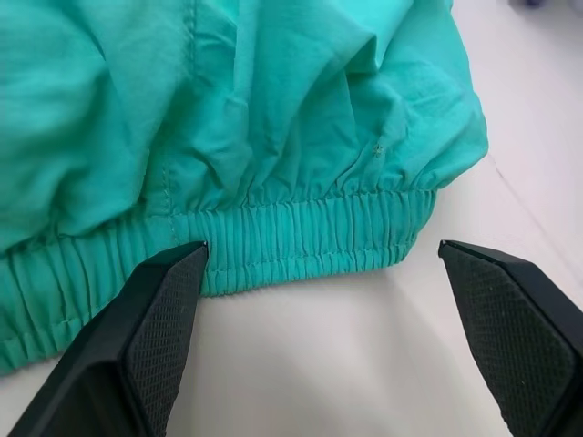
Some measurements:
How far back from the lens is the surface at (527, 374), in meters?

As far as I can tell, the surface at (527, 374) is 0.067 m from the camera.

Can you tell if the surface at (529, 372) is more than 0.036 m away from the camera?

Yes

What depth does the camera see the surface at (113, 187) at, in meters?

The distance between the camera and the surface at (113, 187) comes out to 0.086 m.

What's nearer the camera in this picture, the surface at (307, 73) or the surface at (56, 44)?

Of the surface at (307, 73) and the surface at (56, 44), nearest the camera position is the surface at (56, 44).

What is the distance between the camera and the surface at (381, 270), in meters?

The picture puts the surface at (381, 270) at a depth of 0.138 m.

Estimate how far from the lens the surface at (112, 121) is. In meters, please.

The distance from the camera to the surface at (112, 121) is 0.083 m.

